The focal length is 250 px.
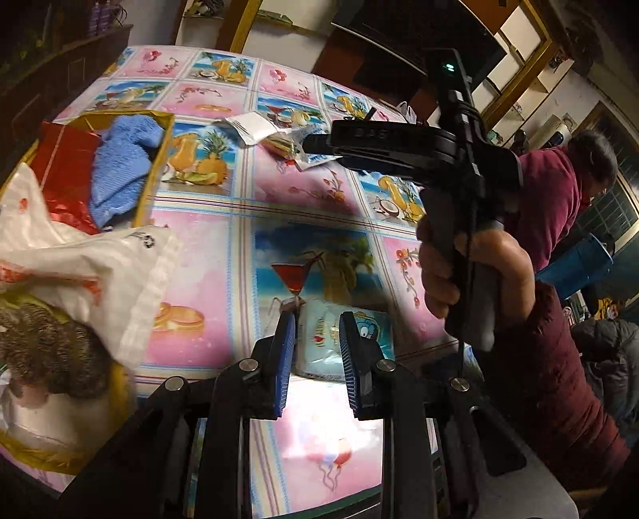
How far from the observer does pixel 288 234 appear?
219 millimetres

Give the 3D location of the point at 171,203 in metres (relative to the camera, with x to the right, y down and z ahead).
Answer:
(-0.125, -0.050, 0.183)

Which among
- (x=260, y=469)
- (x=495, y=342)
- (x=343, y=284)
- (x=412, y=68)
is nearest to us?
(x=260, y=469)

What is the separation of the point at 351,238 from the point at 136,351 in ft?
0.70

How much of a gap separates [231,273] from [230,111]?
25.5 cm

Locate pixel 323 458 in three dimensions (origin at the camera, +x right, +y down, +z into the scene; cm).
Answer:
(0.5, 13.4, 12.8)

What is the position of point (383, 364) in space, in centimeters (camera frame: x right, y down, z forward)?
(2.4, 3.7, 8.0)

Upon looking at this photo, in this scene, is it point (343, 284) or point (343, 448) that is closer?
point (343, 448)

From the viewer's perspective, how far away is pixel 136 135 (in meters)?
0.15

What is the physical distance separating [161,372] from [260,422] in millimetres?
70

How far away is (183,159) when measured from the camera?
0.21 m

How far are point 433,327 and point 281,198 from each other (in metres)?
0.21

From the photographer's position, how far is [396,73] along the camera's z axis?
4.256ft

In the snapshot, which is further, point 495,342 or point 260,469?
point 495,342

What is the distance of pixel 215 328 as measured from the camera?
151 mm

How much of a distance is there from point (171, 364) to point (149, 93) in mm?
387

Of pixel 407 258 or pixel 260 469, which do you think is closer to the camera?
pixel 260 469

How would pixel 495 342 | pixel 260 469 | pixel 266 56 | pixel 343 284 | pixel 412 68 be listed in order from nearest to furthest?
pixel 260 469
pixel 495 342
pixel 343 284
pixel 266 56
pixel 412 68

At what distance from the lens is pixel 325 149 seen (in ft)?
0.64

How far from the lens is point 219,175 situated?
22.2 centimetres

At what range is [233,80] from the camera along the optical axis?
34.8 centimetres

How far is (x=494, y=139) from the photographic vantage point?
175.1 cm

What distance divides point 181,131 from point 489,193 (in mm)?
310
